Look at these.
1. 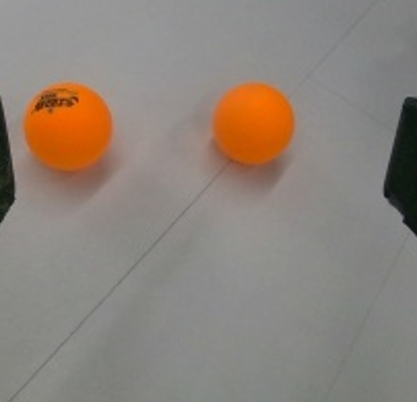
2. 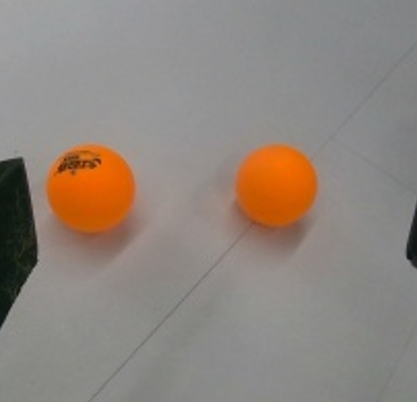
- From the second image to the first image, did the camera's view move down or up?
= down
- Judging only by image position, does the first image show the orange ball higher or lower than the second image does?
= higher
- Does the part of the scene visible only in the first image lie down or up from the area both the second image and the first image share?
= down
